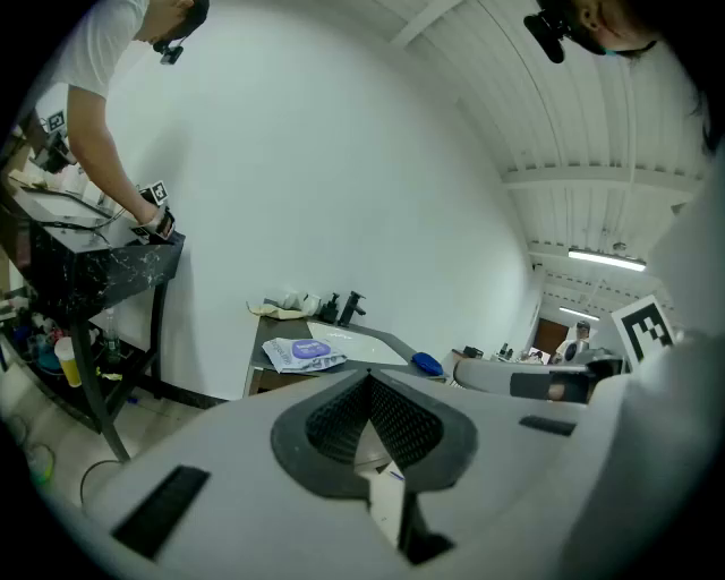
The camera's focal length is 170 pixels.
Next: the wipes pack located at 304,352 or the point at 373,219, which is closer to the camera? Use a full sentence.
Comparing the wipes pack located at 304,352 with the point at 373,219, the nearer to the camera is the wipes pack located at 304,352.
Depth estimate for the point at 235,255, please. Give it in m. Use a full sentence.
The point at 235,255 lies at roughly 0.603 m from the camera.
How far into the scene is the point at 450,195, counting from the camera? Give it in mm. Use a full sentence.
The point at 450,195 sits 1108 mm from the camera.
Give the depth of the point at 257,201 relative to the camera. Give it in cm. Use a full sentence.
The range from the camera to the point at 257,201 is 59.8 cm.
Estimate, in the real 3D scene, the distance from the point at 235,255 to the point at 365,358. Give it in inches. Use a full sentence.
distance from the point at 235,255 to the point at 365,358 is roughly 26.4 in
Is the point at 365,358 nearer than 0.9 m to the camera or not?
yes
